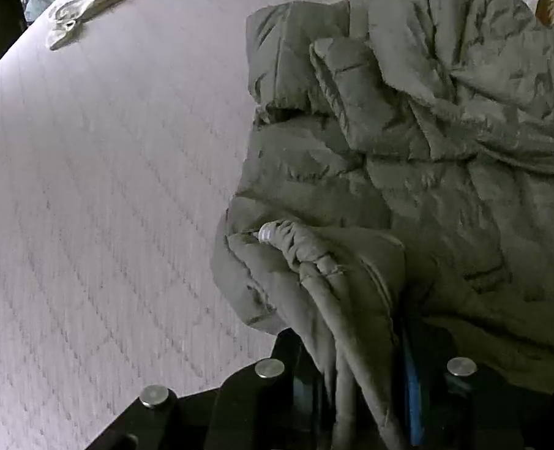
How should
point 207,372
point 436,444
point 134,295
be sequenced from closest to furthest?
point 436,444
point 207,372
point 134,295

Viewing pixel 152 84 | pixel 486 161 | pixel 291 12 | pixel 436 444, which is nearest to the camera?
pixel 436 444

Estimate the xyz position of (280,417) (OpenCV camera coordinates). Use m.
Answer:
(-0.001, 0.041, 0.074)

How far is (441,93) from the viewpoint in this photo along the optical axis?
0.28 metres

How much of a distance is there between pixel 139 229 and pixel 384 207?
0.19m

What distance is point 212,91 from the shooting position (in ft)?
1.27

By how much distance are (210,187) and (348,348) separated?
0.811ft

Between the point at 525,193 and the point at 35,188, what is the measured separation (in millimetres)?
466

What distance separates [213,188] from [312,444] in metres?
0.26

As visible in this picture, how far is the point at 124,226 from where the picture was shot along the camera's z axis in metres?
0.29

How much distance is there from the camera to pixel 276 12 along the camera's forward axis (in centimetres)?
36.6

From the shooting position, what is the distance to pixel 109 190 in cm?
31.1

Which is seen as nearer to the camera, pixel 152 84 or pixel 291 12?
pixel 291 12

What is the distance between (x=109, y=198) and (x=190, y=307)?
12.7 cm

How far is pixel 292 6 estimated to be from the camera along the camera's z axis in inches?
14.31

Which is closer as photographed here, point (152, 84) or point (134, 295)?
point (134, 295)

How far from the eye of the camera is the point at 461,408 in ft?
0.21

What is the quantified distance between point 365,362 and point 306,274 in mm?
30

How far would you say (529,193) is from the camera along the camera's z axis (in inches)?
11.42

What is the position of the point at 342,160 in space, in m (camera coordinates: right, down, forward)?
(0.051, -0.051, 0.291)

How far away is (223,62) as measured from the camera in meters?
0.42

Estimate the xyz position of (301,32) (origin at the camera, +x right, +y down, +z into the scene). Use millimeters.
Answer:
(18, -188, 337)
